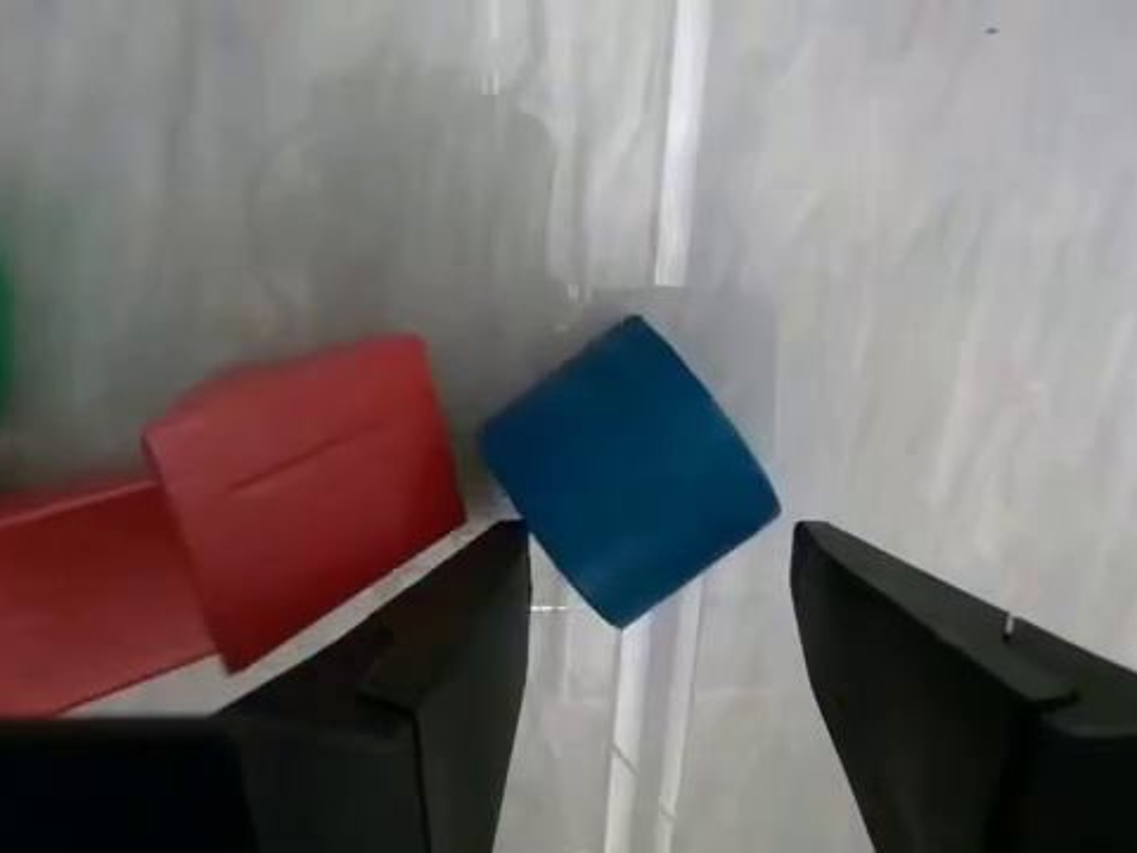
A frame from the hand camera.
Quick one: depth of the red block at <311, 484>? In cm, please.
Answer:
Somewhere near 9.9 cm.
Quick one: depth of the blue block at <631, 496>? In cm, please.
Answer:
Somewhere near 10.0 cm.
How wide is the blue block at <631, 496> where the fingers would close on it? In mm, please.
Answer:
It measures about 29 mm.
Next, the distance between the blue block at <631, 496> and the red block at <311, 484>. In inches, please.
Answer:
Around 1.6 in.
